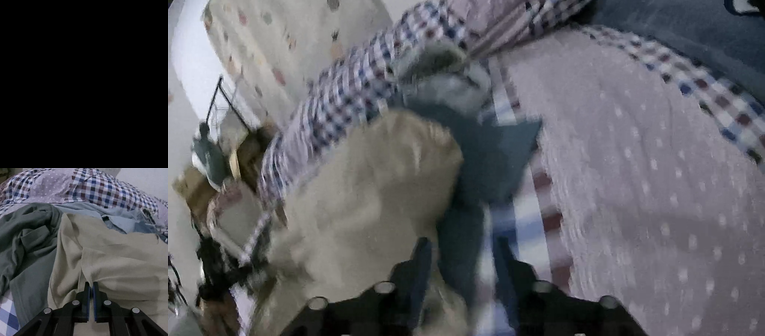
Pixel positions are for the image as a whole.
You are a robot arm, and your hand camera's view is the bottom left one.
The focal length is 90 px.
* **lens-to-checked patchwork bedspread at (99, 187) distance:** 16.2 inches
* **direct distance the point at (73, 289)–the crumpled grey-green shirt at (17, 247):** 5.2 inches
* **estimated 3D distance, the checked patchwork bedspread at (99, 187) to the beige cotton garment at (122, 262):** 18.0 inches
* **depth reading for the point at (50, 230):** 7.6 inches
* **the crumpled grey-green shirt at (17, 247) camera range:** 5.7 inches
* **the point at (137, 238) rearward offset from the point at (23, 260):** 3.5 inches
* **depth to the beige cotton garment at (122, 262):** 5.9 inches
